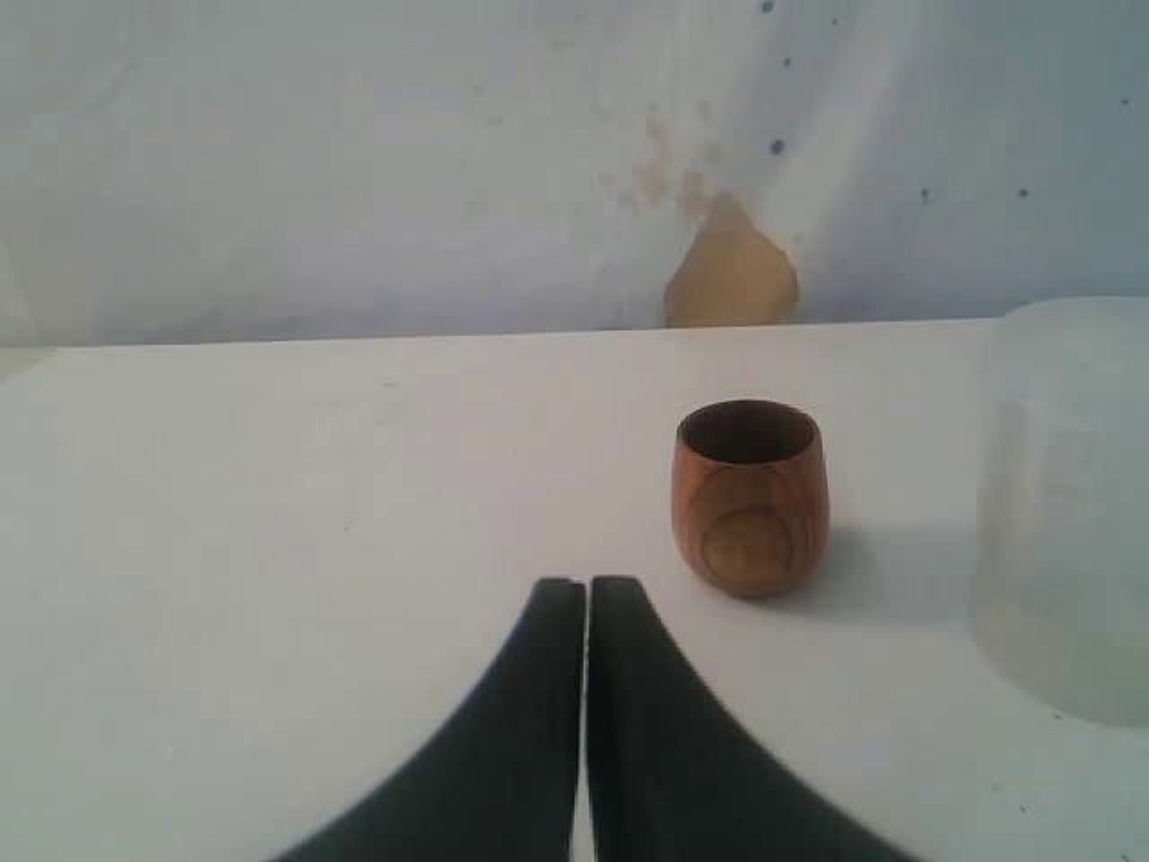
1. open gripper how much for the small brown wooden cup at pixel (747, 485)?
~7.1 cm
